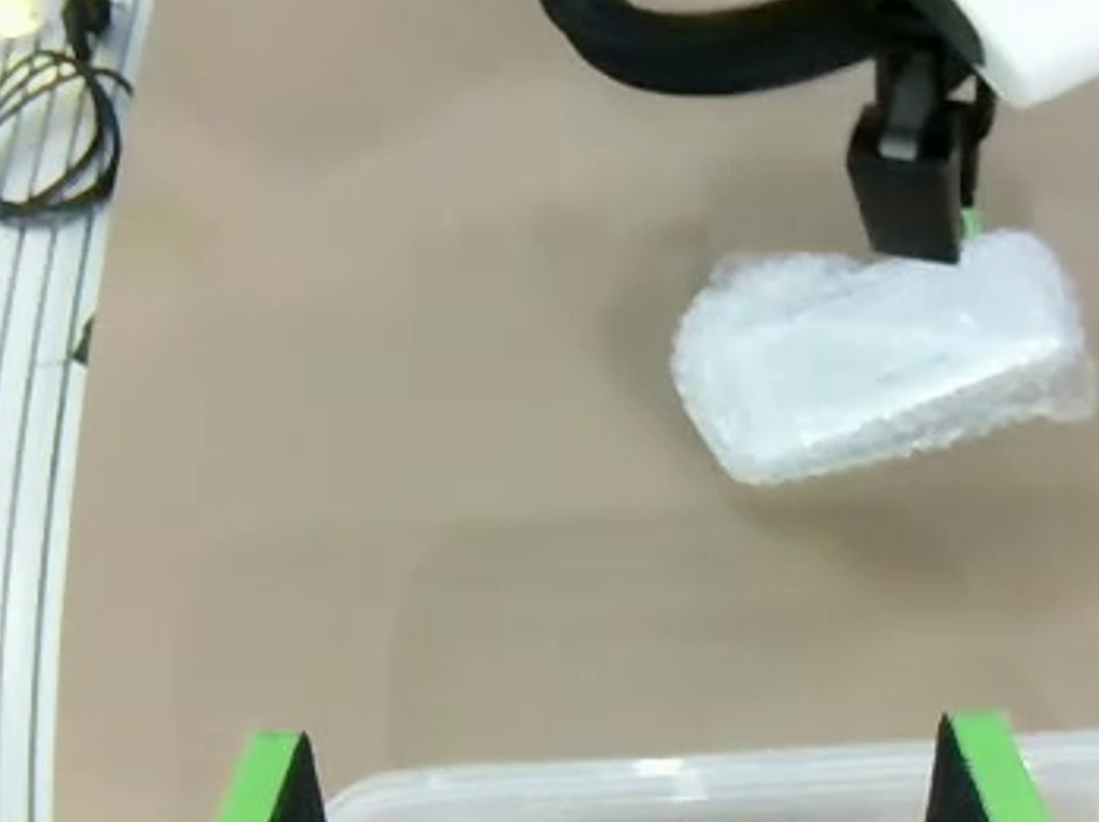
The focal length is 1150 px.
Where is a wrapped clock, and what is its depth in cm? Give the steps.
Position in the image: (883, 357)
Edge pixels: (676, 383), (1081, 325)
Size in pixels = √((1081 - 676)² + (383 - 325)²) = 409 px
Physical size ≈ 15.7 cm
Depth = focal length × physical size / size in pixels = 1150 × 15.7 / 409 = 44.1 cm
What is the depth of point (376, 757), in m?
0.469
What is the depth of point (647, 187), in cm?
53.6
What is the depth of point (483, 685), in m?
0.473
